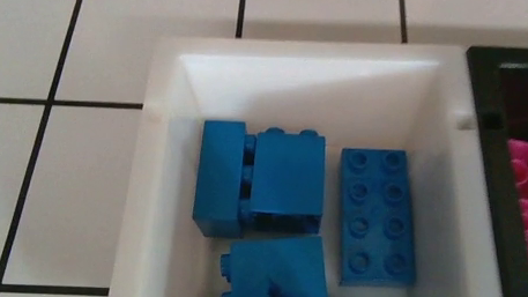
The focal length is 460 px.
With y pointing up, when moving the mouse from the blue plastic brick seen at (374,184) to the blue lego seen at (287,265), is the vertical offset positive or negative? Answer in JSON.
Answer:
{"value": "negative"}
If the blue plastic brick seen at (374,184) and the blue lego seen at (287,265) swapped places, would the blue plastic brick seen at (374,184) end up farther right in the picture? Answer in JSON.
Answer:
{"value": "no"}
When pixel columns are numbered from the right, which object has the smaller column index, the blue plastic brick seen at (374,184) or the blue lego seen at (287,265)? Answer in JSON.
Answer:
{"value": "the blue plastic brick"}
